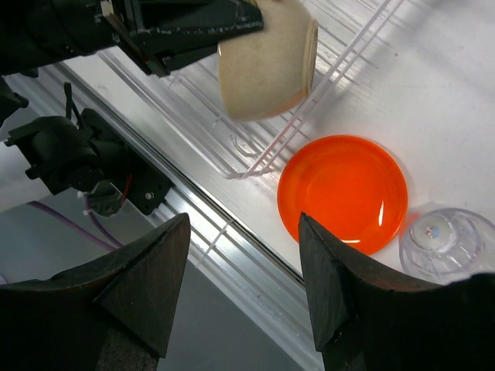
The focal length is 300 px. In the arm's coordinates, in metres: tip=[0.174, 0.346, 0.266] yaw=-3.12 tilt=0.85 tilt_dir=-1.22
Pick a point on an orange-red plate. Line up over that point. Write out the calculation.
Orange-red plate: pixel (343, 181)
Going straight down, the gripper lands at: (320, 183)
Error right in the image: about 0.028 m
Error up in the image: about 0.003 m
Image right, in the arm's axes = (cos(yaw), sin(yaw)) = (cos(-3.12), sin(-3.12)) = (-1.000, -0.022)
Image up, in the arm's axes = (-sin(yaw), cos(yaw)) = (0.022, -1.000)
Move = error right * image right + error up * image up = 0.028 * (-1.000, -0.022) + 0.003 * (0.022, -1.000) = (-0.028, -0.004) m
Goal = tip + move = (0.174, 0.346) + (-0.028, -0.004) = (0.146, 0.342) m
Length of the move = sqrt((-0.028)^2 + (-0.004)^2) = 0.028 m
Already lined up (within 0.02 m)? 0.028 >= 0.02, so no
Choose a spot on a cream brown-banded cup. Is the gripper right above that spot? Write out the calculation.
Cream brown-banded cup: pixel (267, 65)
Going straight down, the gripper lands at: (320, 183)
Error right in the image: about -0.013 m
Error up in the image: about 0.097 m
Image right, in the arm's axes = (cos(yaw), sin(yaw)) = (cos(-3.12), sin(-3.12)) = (-1.000, -0.022)
Image up, in the arm's axes = (-sin(yaw), cos(yaw)) = (0.022, -1.000)
Move = error right * image right + error up * image up = -0.013 * (-1.000, -0.022) + 0.097 * (0.022, -1.000) = (0.015, -0.097) m
Goal = tip + move = (0.174, 0.346) + (0.015, -0.097) = (0.189, 0.249) m
Length of the move = sqrt(0.015^2 + (-0.097)^2) = 0.098 m
Lined up (within 0.02 m)? 0.098 >= 0.02, so no
